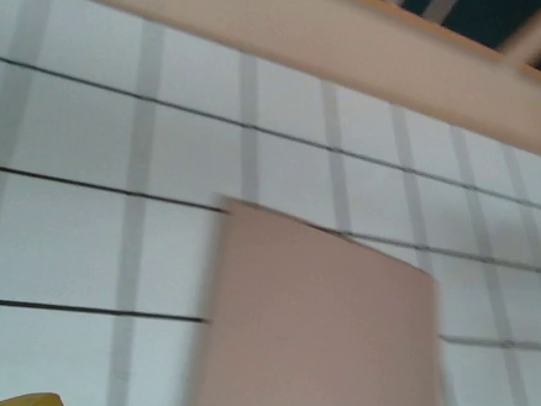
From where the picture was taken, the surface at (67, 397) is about 31.3 cm away.
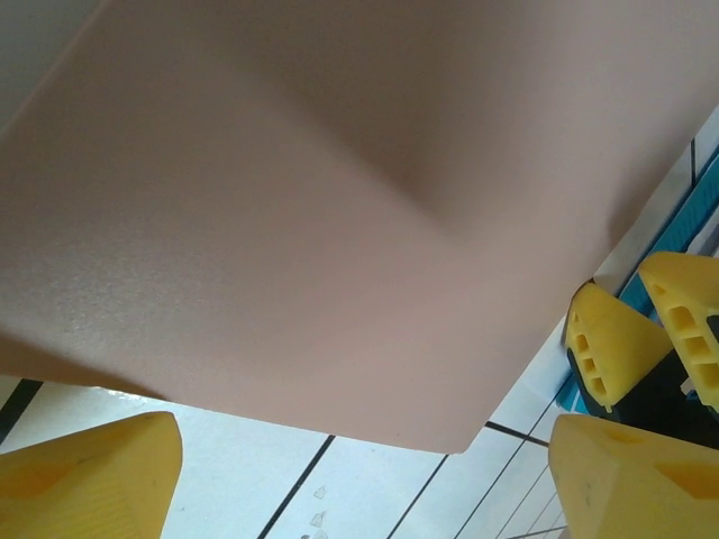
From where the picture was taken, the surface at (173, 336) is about 10.3 cm away.
